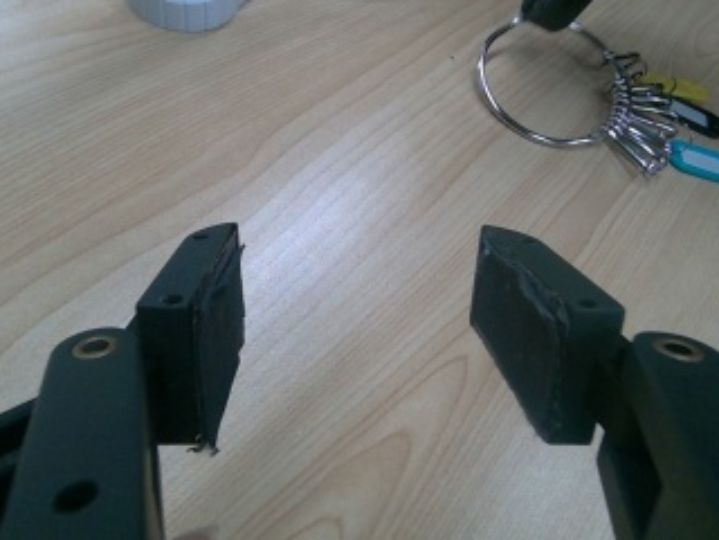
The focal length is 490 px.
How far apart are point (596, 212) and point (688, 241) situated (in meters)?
0.05

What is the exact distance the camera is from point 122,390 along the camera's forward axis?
0.06 metres

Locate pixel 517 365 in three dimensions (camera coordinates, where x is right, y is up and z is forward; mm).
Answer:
(30, -18, 94)

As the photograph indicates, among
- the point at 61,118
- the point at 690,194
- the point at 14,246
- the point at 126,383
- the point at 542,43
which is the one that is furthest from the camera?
the point at 542,43

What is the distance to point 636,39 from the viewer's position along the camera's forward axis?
0.34m

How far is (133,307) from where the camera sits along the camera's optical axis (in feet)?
0.56

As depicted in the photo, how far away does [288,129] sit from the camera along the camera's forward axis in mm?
228

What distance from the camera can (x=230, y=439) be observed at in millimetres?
159

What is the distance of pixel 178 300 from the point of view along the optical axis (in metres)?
0.08

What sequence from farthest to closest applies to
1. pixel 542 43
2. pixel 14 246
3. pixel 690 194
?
pixel 542 43
pixel 690 194
pixel 14 246

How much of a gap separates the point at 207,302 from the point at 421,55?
241mm

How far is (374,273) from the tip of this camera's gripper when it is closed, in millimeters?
95

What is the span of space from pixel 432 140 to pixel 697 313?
148 mm

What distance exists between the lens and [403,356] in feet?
0.62

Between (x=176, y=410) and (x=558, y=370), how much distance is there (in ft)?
0.21

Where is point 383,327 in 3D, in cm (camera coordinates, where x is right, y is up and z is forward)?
(0.9, -2.2, 19.2)

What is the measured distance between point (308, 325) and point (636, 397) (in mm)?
129

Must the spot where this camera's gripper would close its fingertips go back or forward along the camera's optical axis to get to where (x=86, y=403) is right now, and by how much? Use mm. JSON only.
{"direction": "back", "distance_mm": 48}

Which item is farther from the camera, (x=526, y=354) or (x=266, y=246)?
(x=266, y=246)

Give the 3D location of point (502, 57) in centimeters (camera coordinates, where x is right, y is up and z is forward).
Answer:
(8.4, 12.7, 29.6)

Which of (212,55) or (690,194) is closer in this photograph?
(212,55)

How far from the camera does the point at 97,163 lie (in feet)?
0.64

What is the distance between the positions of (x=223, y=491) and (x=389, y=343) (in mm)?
79

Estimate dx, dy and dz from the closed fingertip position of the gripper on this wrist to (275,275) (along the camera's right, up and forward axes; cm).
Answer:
(-3.1, -0.7, 8.3)

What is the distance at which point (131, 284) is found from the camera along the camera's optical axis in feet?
0.57

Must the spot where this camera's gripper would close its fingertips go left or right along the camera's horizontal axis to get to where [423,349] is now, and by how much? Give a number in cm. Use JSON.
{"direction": "right", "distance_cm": 2.7}

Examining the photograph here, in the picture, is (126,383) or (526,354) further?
(526,354)
